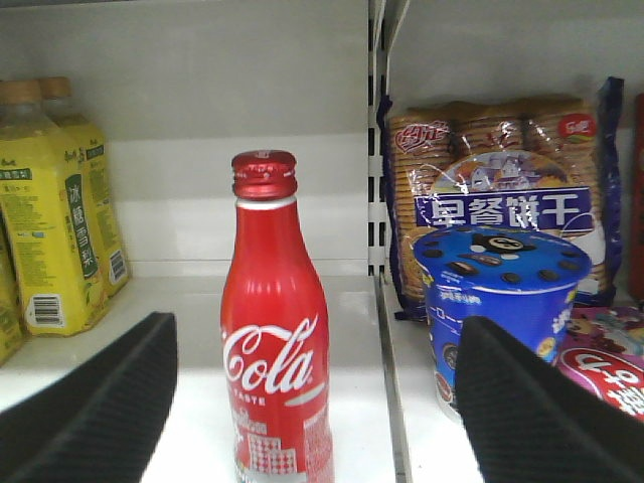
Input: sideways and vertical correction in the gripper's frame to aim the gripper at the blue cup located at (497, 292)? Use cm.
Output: You'd move 9.2 centimetres right and 5.4 centimetres down.
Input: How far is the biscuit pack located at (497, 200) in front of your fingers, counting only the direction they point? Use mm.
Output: 281 millimetres more.
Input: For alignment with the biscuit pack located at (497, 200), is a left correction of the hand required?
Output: Nope
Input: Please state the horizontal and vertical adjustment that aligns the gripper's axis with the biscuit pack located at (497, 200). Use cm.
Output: Move 14.5 centimetres right and 5.5 centimetres down.
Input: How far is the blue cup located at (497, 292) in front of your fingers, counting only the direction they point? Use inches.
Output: 5.0 inches more.
